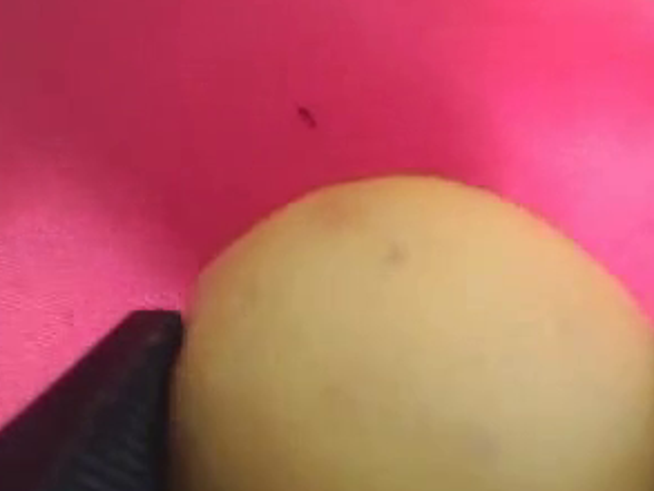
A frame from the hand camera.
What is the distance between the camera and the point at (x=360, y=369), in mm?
The camera is 99 millimetres from the point at (x=360, y=369).
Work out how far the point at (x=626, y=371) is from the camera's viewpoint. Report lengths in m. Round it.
About 0.10 metres from the camera.
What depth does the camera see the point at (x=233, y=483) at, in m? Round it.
Roughly 0.10 metres.
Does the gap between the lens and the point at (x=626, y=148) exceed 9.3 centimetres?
Yes
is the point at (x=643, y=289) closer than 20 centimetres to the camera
Yes
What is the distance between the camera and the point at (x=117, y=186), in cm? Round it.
16 centimetres or so.
